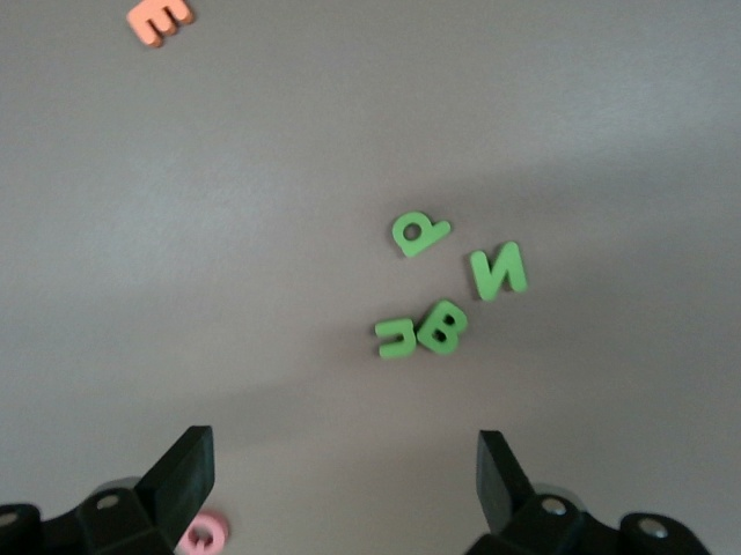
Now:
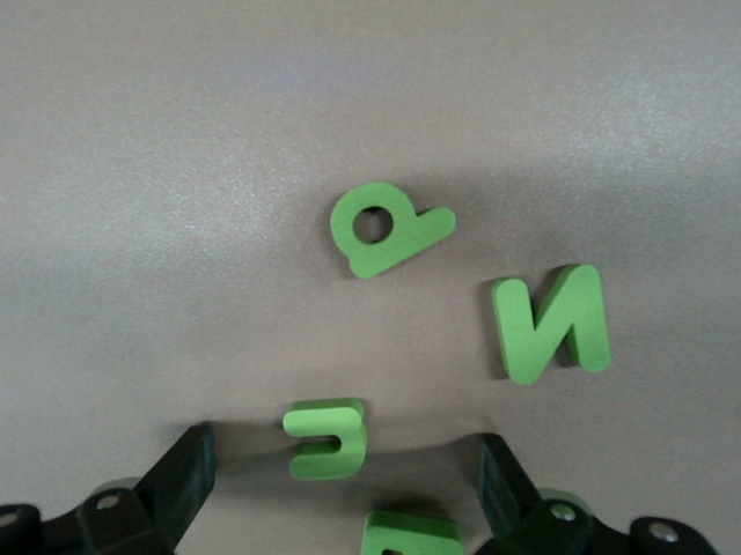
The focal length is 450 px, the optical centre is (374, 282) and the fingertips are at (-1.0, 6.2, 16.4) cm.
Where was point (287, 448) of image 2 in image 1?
[375, 344]
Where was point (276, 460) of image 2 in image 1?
[367, 352]
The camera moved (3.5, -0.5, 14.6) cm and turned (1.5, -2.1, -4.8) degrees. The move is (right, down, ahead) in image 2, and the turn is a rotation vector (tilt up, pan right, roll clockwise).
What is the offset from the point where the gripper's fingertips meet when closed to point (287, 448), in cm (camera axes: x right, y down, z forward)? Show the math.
Same point in image 1: (375, 344)
Lens distortion: small
Without the rotation = (375, 344) rotated by (-1.5, 2.1, 4.8) degrees = (386, 357)
Disparity in x = 386 - 287 = 99 px
Pixels from centre = 386 - 374 = 12 px
Depth = (focal length * move right - pixels from centre * move ahead) / disparity = (450 * 3.5 - 12 * 14.6) / 99 = (1575 - 175.2) / 99 = 1399.8 / 99 = 14.1 cm
Right of the camera = (x - centre x) * depth / focal length = (287 - 374) * 14.1 / 450 = -2.7 cm
Down from the camera = (y - centre y) * depth / focal length = (448 - 282) * 14.1 / 450 = 5.2 cm
From the fingertips = (right, down, depth) - fingertips = (-2.7, 5.2, 14.1) - (-1.0, 6.2, 16.4) = (-1.7, -1.0, -2.3) cm
Would closing now pinch that exact spot? maybe
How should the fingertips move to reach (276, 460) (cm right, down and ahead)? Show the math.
Same point in image 1: (367, 352)
Lens distortion: small
Without the rotation = (367, 352) rotated by (-1.5, 2.1, 4.8) degrees = (377, 364)
Disparity in x = 377 - 276 = 101 px
Pixels from centre = 377 - 374 = 3 px
Depth = (focal length * move right - pixels from centre * move ahead) / disparity = (450 * 3.5 - 3 * 14.6) / 101 = (1575 - 43.8) / 101 = 1531.2 / 101 = 15.2 cm
Right of the camera = (x - centre x) * depth / focal length = (276 - 374) * 15.2 / 450 = -3.3 cm
Down from the camera = (y - centre y) * depth / focal length = (460 - 282) * 15.2 / 450 = 6.0 cm
From the fingertips = (right, down, depth) - fingertips = (-3.3, 6.0, 15.2) - (-1.0, 6.2, 16.4) = (-2.3, -0.2, -1.2) cm
Would closing now pinch that exact spot? maybe
